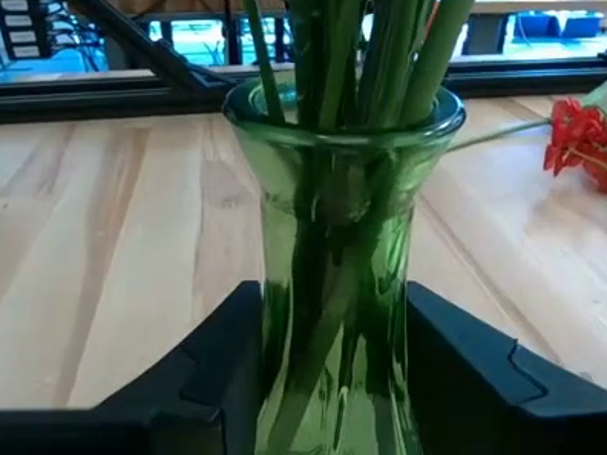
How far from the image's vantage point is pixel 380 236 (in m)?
0.078

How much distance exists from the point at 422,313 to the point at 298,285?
2.5 cm

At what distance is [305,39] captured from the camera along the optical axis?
6.9cm

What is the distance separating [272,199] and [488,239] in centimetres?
22.9

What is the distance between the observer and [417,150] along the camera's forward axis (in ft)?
0.231

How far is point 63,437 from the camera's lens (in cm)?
3.3

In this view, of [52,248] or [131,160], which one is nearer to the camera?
[52,248]

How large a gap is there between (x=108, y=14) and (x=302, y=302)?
429mm

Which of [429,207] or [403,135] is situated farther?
[429,207]

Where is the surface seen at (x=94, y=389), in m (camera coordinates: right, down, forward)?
(-0.080, 0.062, 0.189)

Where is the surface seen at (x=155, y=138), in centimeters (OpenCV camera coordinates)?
(-12.6, -7.6, 41.9)

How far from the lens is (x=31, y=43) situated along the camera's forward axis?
145.9cm

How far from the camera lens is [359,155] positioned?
0.226 ft

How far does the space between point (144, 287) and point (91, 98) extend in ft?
0.949

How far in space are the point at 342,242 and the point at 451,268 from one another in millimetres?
193

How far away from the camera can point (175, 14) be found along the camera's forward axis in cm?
135.7

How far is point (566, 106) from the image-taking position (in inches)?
15.62

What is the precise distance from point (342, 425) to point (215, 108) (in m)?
0.417

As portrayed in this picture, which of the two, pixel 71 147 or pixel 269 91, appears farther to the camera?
pixel 71 147

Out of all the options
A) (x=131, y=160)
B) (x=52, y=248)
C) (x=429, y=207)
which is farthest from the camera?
(x=131, y=160)

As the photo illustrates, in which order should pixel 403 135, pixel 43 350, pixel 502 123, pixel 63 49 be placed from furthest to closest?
1. pixel 63 49
2. pixel 502 123
3. pixel 43 350
4. pixel 403 135

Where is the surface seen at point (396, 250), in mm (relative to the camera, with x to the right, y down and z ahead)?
(15, 4, 82)

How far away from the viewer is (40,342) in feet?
0.692
